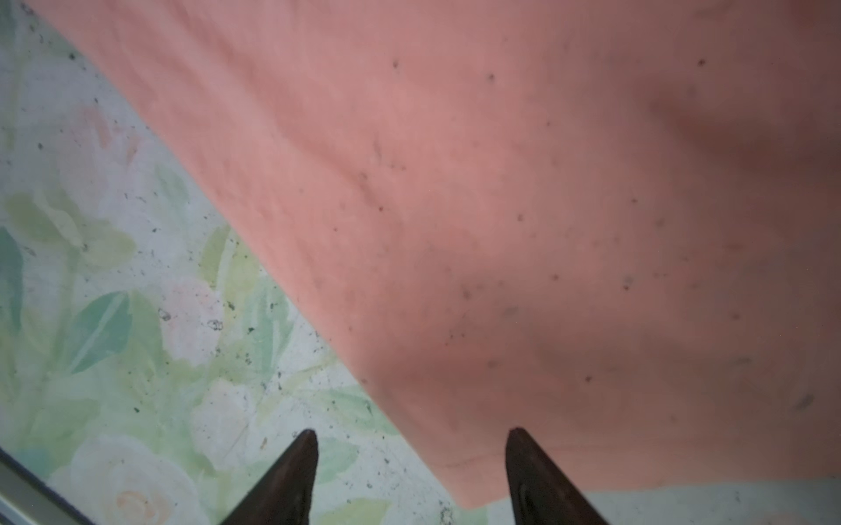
[request] Measure how far the beige-tan garment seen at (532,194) is from the gripper's fingertips.
Options: 19.7 centimetres | 9.5 centimetres
[reply] 9.5 centimetres
